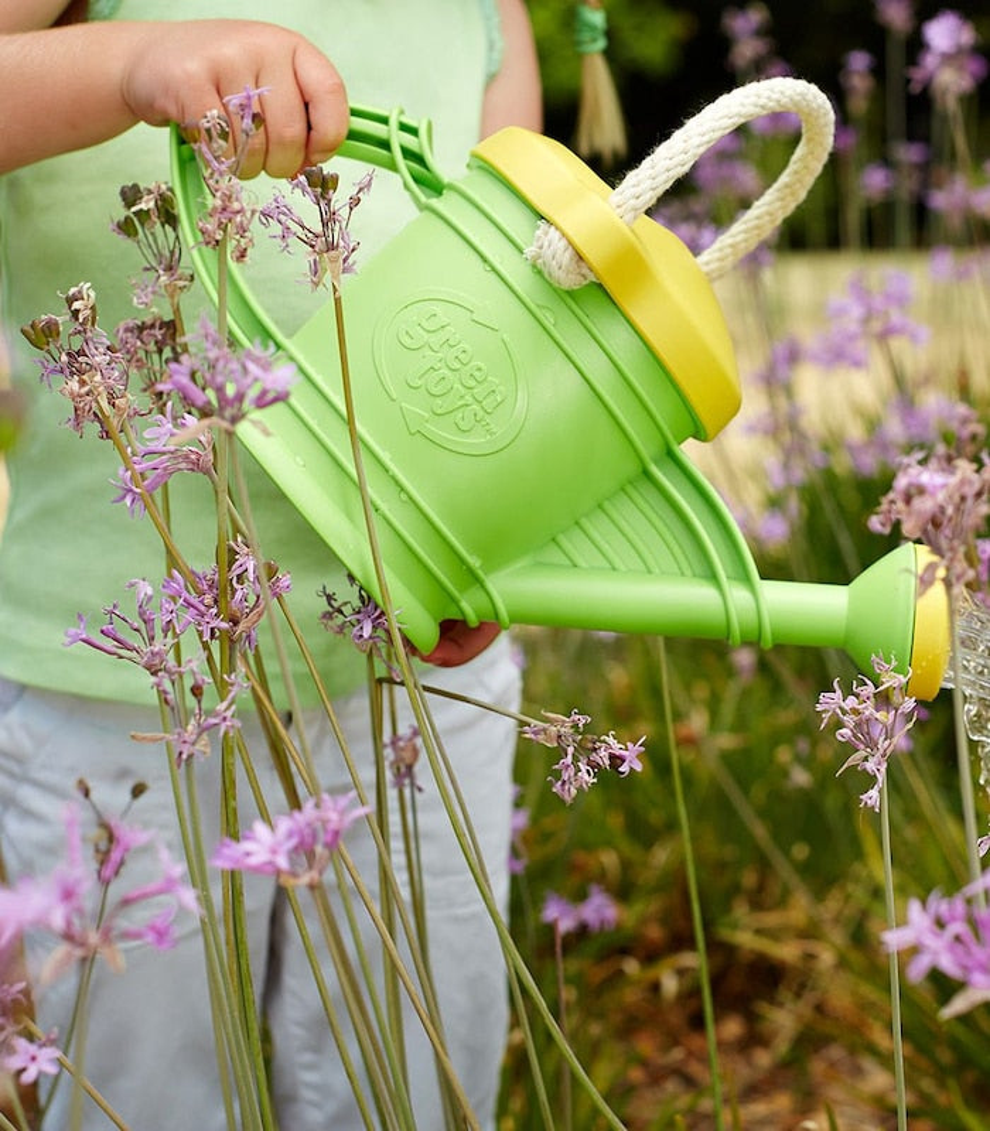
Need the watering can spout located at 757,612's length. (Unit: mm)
Around 125 mm long.
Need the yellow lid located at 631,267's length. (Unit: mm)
Around 99 mm long.
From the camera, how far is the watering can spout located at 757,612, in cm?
Its depth is about 60.6 cm.
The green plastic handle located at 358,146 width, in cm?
About 7.9 cm, judging by the image.
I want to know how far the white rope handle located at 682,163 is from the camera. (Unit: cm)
The camera is 58.2 cm from the white rope handle located at 682,163.
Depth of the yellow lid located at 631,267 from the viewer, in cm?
That's 59.6 cm.
